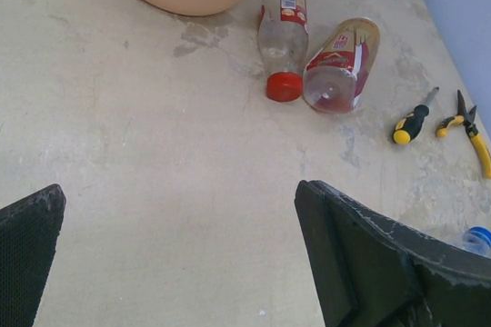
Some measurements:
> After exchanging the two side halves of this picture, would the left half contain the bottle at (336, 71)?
yes
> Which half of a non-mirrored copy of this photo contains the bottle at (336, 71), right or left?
right
